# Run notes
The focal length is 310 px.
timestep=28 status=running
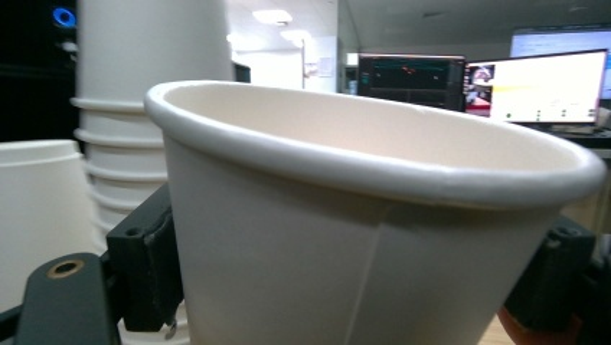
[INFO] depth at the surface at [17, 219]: 19.6 cm.
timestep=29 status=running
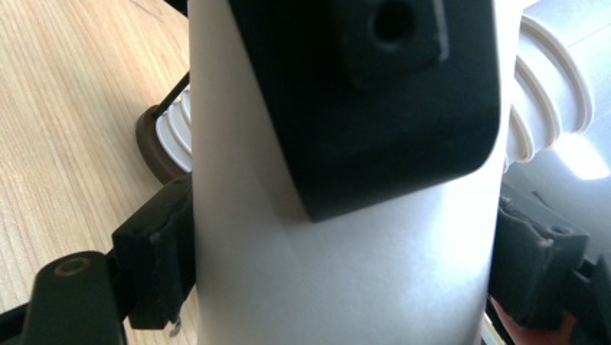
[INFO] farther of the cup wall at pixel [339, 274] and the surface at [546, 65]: The surface at [546, 65].
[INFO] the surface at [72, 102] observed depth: 21.7 cm.
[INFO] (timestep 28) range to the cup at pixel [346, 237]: 4.3 cm.
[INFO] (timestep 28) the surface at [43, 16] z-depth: 113.2 cm.
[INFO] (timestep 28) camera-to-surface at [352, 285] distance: 4.7 cm.
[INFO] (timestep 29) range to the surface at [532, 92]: 16.7 cm.
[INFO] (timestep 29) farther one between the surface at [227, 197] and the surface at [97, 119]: The surface at [97, 119].
